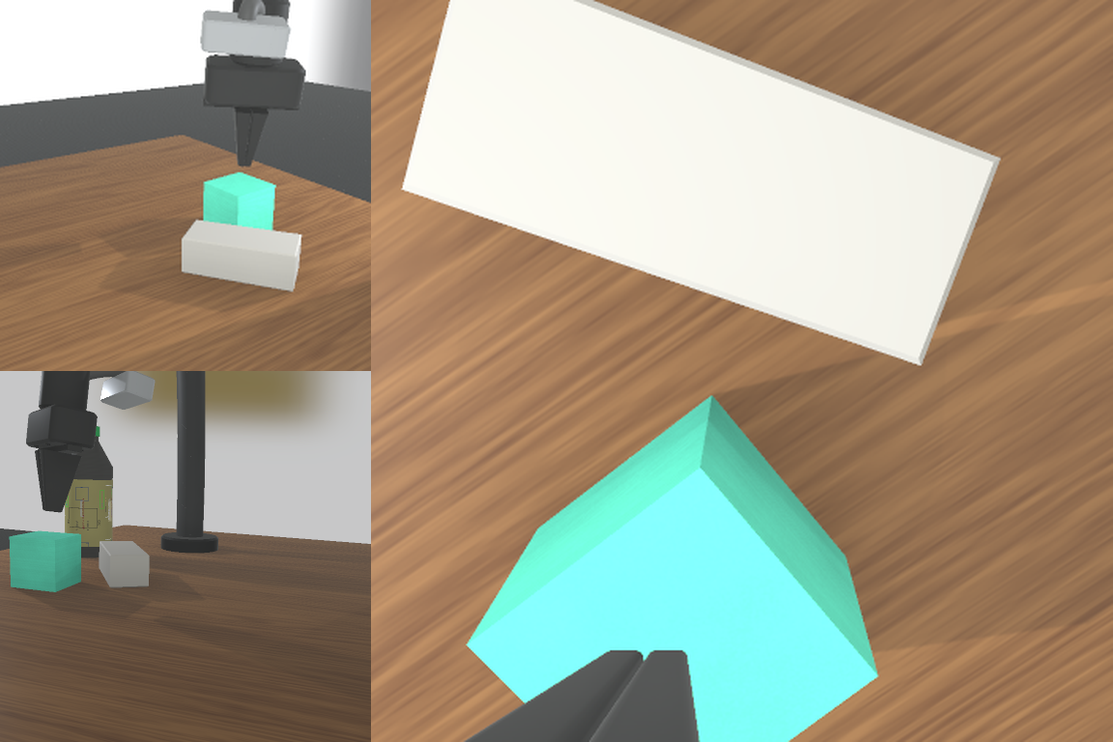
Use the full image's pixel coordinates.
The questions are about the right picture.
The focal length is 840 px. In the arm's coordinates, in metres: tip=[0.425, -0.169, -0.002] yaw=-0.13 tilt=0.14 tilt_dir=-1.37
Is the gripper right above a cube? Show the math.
Cube: pixel (691, 586)
Where the gripper would land: (662, 622)
Offset right in the image ≈ 0.005 m
Offset up in the image ≈ 0.007 m
Image right, in the arm's axes = (cos(yaw), sin(yaw)) = (cos(-0.13), sin(-0.13)) = (0.992, -0.130)
Image up, in the arm's axes = (-sin(yaw), cos(yaw)) = (0.130, 0.992)
Move = offset right · image right + offset up · image up = 0.005 · (0.992, -0.130) + 0.007 · (0.130, 0.992) = (0.006, 0.006) m
New position = tip + move = (0.425, -0.169) + (0.006, 0.006) = (0.431, -0.163) m
Length of the move = √(0.006² + 0.006²) = 0.008 m
Lined up (within 0.02 m)? 0.008 < 0.02, so yes
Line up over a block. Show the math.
Block: pixel (698, 168)
Where the gripper would land: (662, 622)
Offset right in the image ≈ 0.007 m
Offset up in the image ≈ 0.079 m
Image right, in the arm's axes = (cos(yaw), sin(yaw)) = (cos(-0.13), sin(-0.13)) = (0.992, -0.130)
Image up, in the arm's axes = (-sin(yaw), cos(yaw)) = (0.130, 0.992)
Move = offset right · image right + offset up · image up = 0.007 · (0.992, -0.130) + 0.079 · (0.130, 0.992) = (0.017, 0.077) m
New position = tip + move = (0.425, -0.169) + (0.017, 0.077) = (0.442, -0.092) m
Length of the move = √(0.017² + 0.077²) = 0.079 m
Already lined up (within 0.02 m)? 0.079 ≥ 0.02, so no
